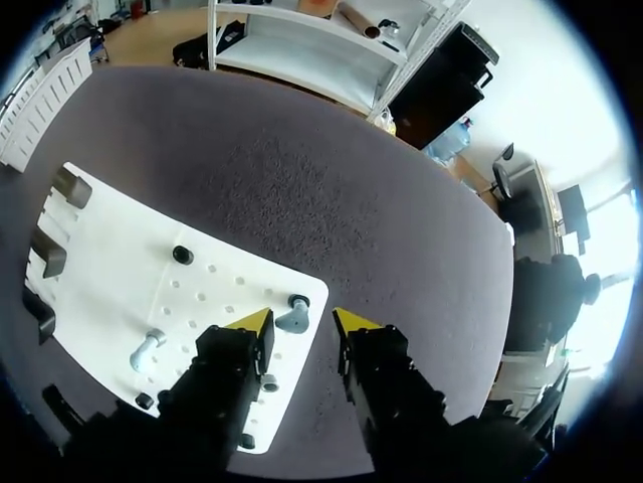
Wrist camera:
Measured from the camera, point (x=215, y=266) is 12.7cm away.
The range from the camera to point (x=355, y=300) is 15.4cm.
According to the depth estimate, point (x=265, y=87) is 18.5cm from the camera.
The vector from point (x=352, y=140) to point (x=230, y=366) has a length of 20.6cm.
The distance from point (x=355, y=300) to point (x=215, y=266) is 10.3cm.
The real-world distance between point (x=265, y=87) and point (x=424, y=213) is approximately 21.6cm.
